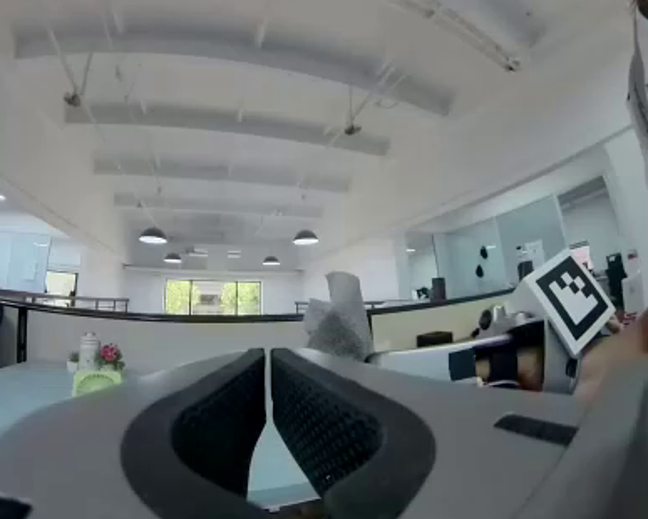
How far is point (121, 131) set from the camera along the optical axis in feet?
9.209

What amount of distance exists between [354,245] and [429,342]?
426.0 cm

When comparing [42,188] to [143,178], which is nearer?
[42,188]

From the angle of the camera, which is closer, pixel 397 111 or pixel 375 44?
pixel 375 44

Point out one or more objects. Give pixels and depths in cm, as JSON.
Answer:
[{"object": "fan", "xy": [96, 380], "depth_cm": 48.4}, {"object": "cloth", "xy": [340, 322], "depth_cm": 20.2}]

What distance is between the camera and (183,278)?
5.493 meters

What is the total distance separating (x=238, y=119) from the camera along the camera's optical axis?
3.248m

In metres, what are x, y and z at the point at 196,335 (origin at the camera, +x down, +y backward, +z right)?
(0.367, -1.047, -0.564)

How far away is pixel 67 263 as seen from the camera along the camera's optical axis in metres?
3.582

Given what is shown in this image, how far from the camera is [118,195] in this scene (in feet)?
14.419

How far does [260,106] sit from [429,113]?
2389 millimetres

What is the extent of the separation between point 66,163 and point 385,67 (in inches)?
191.57

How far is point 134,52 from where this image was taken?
5.041ft

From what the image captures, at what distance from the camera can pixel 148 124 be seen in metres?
2.720

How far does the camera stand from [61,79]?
1.477 meters

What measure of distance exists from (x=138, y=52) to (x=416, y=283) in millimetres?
5994

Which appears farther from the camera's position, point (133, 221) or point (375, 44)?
point (133, 221)

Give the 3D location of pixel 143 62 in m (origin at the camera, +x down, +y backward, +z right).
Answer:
(-2.257, -1.861, -1.966)
